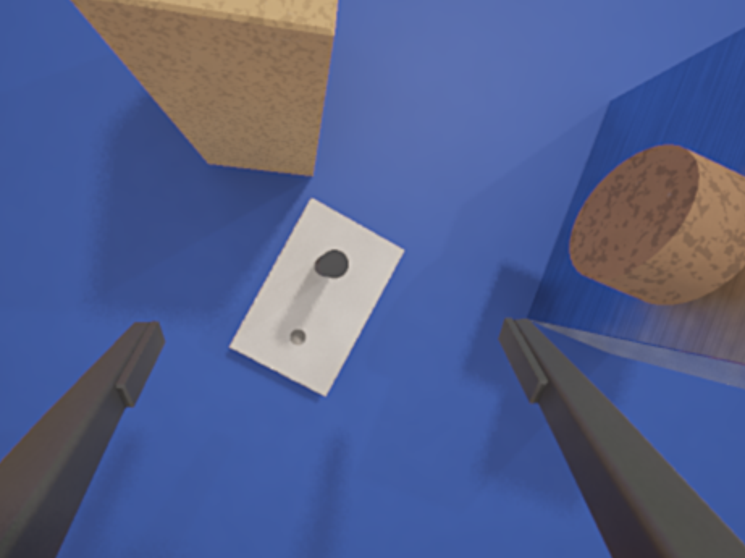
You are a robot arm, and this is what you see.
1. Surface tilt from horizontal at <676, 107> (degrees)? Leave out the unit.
90
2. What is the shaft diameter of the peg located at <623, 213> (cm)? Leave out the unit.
4.5
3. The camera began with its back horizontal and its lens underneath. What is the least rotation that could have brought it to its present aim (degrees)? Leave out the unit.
11
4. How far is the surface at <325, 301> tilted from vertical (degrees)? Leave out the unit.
90
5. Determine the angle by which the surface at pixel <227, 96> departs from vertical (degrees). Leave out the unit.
0
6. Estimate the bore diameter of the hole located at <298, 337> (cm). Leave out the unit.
0.7
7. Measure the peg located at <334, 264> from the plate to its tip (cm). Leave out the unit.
4.8
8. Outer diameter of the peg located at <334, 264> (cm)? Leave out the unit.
1.0
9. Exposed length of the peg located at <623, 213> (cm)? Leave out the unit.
2.3
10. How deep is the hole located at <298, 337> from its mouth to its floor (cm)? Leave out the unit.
0.7
